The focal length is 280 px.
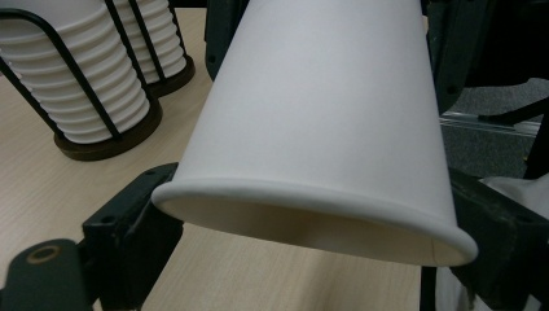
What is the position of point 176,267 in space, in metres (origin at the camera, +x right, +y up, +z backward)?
(-0.064, -0.073, -0.183)

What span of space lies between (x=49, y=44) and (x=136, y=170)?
0.368 feet

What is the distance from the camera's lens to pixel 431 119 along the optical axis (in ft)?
0.22

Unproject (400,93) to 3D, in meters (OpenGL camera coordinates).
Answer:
(0.029, 0.014, -0.065)

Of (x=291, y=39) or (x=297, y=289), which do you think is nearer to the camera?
(x=291, y=39)

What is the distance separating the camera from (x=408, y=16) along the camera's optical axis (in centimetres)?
7.8

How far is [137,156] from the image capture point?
26.3 cm

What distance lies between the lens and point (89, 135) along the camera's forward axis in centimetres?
25.4

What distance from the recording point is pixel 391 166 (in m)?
0.05

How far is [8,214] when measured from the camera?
0.746 feet

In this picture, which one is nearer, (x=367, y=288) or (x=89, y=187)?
(x=367, y=288)

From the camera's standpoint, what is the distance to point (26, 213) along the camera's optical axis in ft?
0.74

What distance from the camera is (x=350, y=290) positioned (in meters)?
0.16

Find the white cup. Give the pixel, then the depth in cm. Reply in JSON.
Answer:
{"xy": [311, 130], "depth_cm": 5.4}

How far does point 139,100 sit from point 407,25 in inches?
10.21

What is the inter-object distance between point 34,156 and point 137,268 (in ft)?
0.96

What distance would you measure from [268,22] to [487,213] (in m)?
0.07

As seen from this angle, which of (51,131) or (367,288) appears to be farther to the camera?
(51,131)
